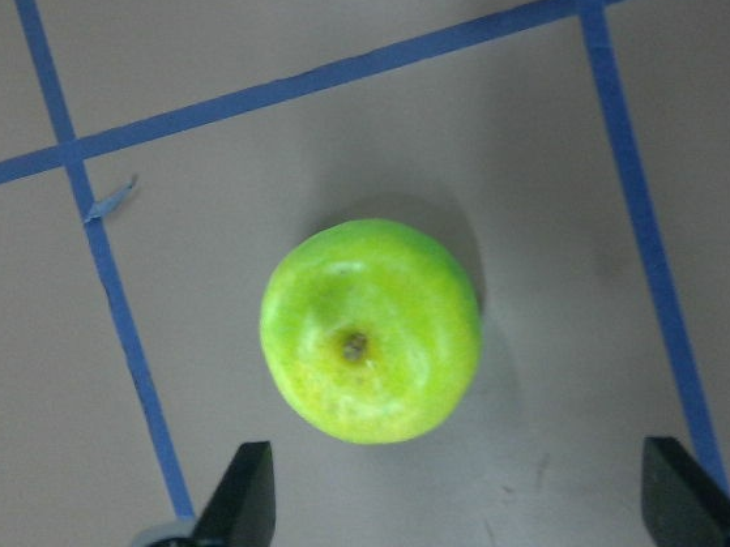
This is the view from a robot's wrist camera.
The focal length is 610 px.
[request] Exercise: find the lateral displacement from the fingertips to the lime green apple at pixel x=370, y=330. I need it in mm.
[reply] 26 mm to the left
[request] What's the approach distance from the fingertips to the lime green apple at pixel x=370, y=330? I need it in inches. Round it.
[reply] 2 in
